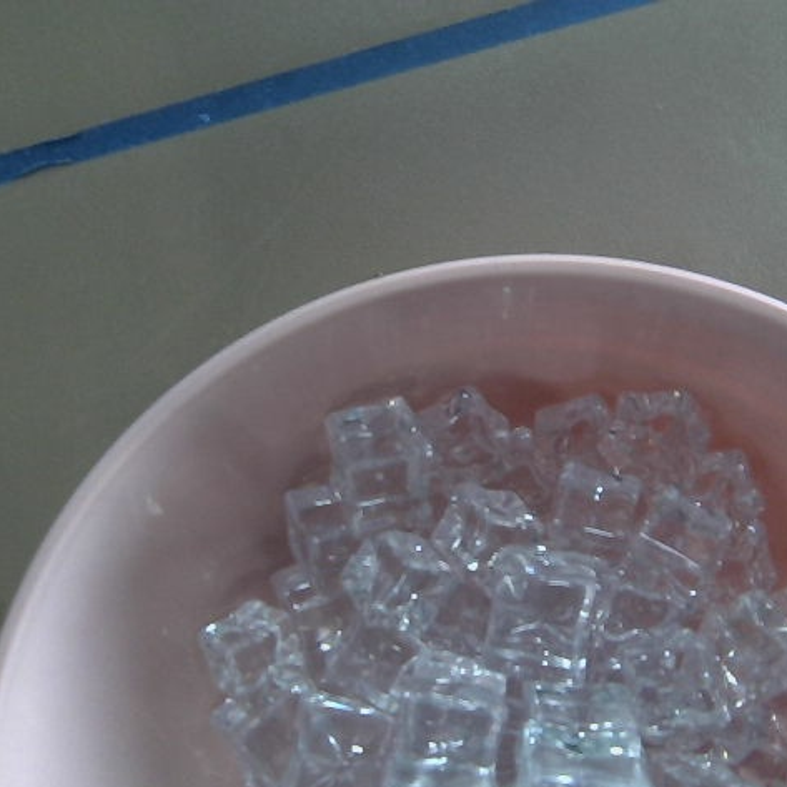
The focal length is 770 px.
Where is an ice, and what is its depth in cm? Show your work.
Pixel: (448, 694)
Edge pixels: (397, 723), (499, 732)
Apparent size = sqrt((499 - 397)**2 + (732 - 723)**2) = 102 px
True size ~ 2.4 cm
Distance = focal length * true size / apparent size = 770 * 2.4 / 102 = 18.1 cm
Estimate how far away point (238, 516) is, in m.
0.182
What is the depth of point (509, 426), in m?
0.191
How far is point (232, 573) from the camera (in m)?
0.190
